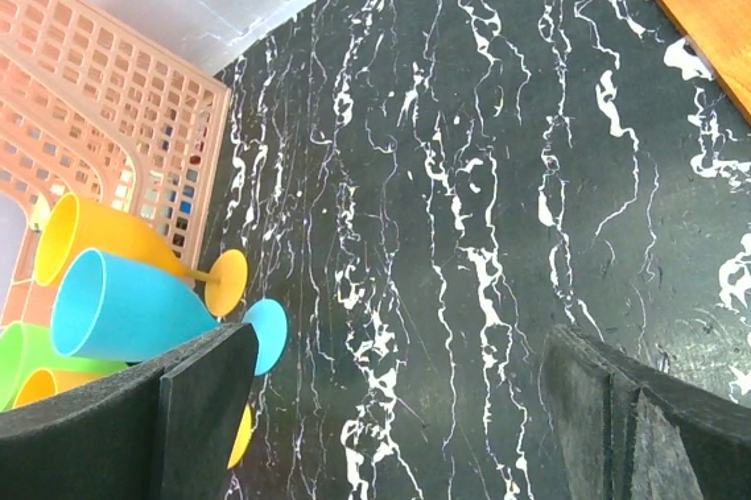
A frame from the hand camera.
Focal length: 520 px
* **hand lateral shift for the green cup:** 309 mm left
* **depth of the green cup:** 415 mm
